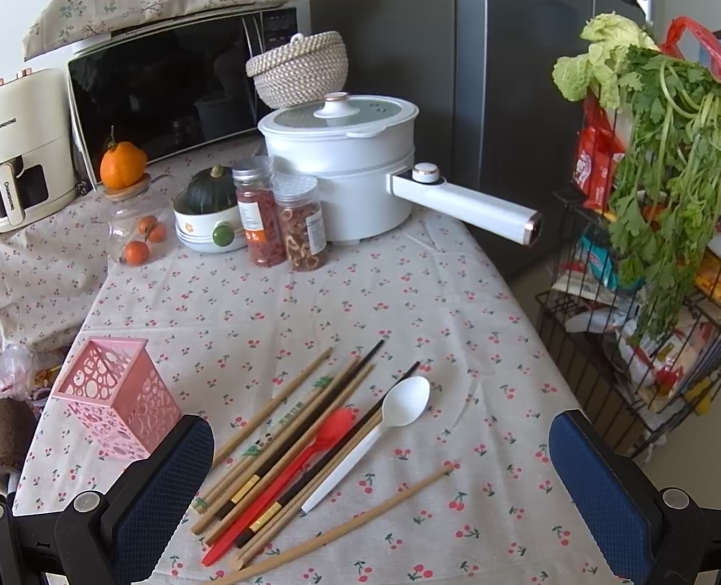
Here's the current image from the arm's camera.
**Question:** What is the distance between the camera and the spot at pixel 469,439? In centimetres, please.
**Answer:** Relative to the camera, the spot at pixel 469,439 sits at a depth of 32.4 cm.

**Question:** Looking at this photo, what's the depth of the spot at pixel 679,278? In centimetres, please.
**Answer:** The spot at pixel 679,278 is at a depth of 28.1 cm.

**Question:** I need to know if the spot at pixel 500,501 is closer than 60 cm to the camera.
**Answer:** yes

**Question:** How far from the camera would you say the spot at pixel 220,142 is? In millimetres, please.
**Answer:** The z-distance from the camera to the spot at pixel 220,142 is 746 mm.

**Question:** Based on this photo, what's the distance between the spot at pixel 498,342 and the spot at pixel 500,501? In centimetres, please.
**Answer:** The direct distance between the spot at pixel 498,342 and the spot at pixel 500,501 works out to 18.9 cm.

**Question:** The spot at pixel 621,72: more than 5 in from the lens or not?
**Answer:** yes

